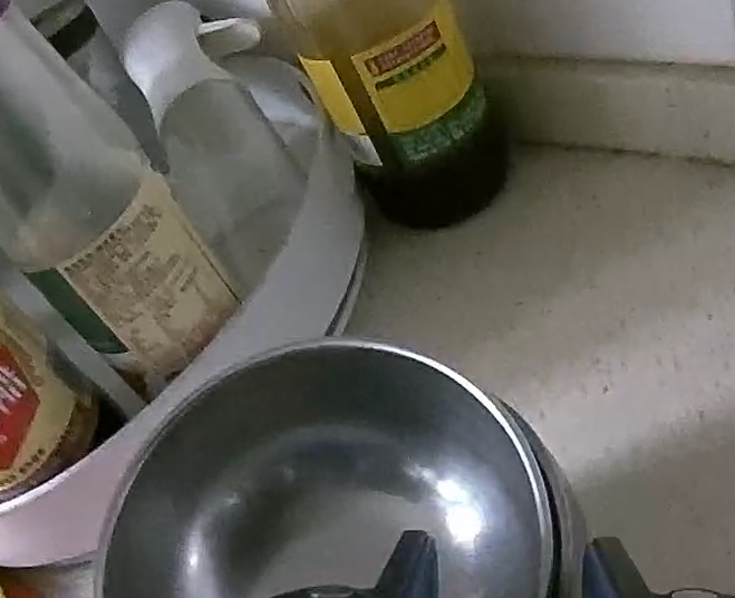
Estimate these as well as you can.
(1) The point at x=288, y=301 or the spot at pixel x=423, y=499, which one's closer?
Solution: the spot at pixel x=423, y=499
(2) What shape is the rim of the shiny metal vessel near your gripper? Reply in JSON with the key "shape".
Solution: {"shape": "round"}
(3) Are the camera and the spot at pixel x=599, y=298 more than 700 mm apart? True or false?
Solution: false
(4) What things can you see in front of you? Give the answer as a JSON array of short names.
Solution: ["bottles", "white holder", "metal pan or bowl", "countertop", "gripper fingers"]
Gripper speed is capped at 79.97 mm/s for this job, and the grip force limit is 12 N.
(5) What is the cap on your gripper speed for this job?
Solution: My gripper speed is capped at 79.97 mm/s.
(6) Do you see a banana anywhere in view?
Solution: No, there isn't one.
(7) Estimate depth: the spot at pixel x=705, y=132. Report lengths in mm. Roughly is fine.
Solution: about 333 mm
